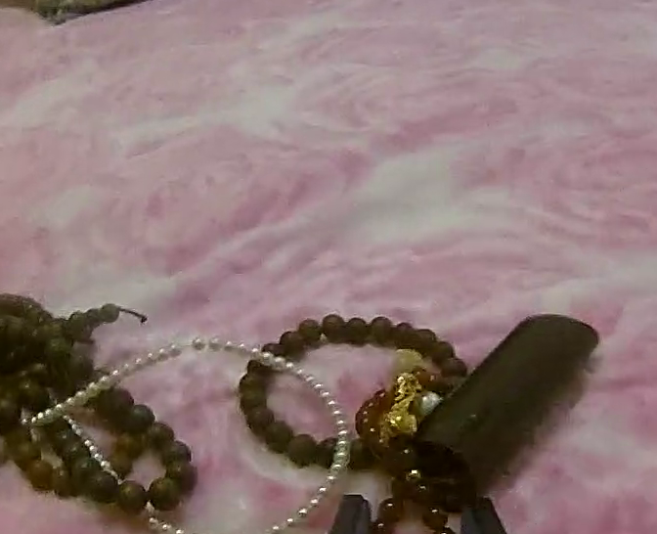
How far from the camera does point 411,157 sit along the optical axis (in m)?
0.337

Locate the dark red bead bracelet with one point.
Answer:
(417, 530)

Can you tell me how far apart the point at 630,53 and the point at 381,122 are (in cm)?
21.4

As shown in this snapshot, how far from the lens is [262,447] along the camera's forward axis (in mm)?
189

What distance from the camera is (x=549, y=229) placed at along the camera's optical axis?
0.913ft

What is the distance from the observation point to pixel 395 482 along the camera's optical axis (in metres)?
0.173

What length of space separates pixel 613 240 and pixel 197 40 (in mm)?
362

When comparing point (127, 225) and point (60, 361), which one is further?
point (127, 225)

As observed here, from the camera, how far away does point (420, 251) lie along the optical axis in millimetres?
271

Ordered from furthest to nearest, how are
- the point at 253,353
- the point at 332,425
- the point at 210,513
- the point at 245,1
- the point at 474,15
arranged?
the point at 245,1, the point at 474,15, the point at 253,353, the point at 332,425, the point at 210,513

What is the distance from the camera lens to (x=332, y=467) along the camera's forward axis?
0.179m

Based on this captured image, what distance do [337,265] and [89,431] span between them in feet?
0.367

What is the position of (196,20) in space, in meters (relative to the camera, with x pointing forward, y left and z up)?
(0.569, 0.111, 0.202)

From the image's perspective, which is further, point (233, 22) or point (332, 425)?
point (233, 22)

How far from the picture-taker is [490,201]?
0.299 m

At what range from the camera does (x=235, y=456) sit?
0.187 meters

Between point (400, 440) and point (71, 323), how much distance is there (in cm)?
11.2

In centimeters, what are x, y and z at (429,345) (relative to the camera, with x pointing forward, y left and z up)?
(21.8, -3.0, -2.4)
